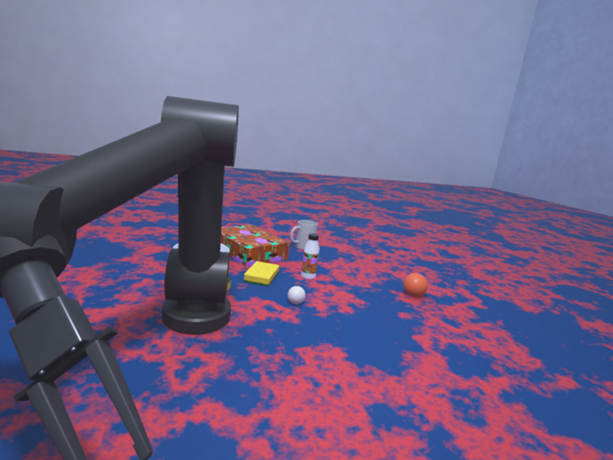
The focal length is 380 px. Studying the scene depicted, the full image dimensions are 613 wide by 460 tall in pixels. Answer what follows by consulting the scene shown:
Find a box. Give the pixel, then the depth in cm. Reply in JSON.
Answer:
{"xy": [254, 244], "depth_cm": 116.1}

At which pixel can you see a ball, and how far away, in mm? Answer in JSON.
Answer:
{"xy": [415, 284], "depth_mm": 1041}

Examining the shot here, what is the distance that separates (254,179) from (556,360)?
7.750 ft

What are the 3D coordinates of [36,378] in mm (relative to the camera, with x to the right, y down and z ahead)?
(-261, 143, 365)

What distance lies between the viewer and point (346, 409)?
60.5 cm

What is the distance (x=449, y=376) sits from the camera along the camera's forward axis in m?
0.724

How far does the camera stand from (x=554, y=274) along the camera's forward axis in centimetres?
144.3

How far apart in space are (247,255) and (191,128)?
579mm

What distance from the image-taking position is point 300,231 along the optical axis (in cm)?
136.2

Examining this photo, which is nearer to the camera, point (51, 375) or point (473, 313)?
point (51, 375)

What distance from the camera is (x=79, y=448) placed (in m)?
0.348

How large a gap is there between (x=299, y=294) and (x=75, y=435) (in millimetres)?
601

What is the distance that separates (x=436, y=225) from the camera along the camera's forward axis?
2.065 meters

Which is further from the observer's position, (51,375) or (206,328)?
(206,328)

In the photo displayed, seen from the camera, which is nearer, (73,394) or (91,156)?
(91,156)

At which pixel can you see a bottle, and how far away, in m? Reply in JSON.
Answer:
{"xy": [310, 257], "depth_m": 1.093}

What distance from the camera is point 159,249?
1.191 metres

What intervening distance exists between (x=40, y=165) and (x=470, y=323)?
2576 mm

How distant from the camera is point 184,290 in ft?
2.437

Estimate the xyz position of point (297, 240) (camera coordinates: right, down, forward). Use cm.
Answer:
(-3.2, 3.8, 137.5)
